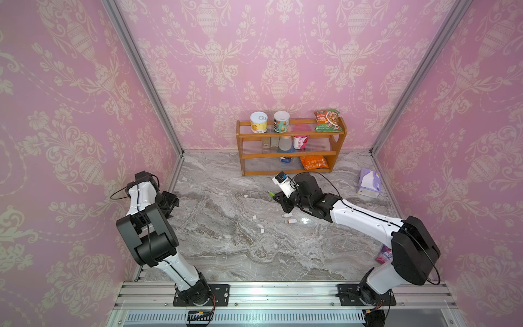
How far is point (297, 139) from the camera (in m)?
0.969
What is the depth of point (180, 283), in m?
0.603
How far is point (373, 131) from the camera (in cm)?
115.8
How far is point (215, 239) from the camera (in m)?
0.891
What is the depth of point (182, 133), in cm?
117.1
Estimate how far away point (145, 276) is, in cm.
80.2
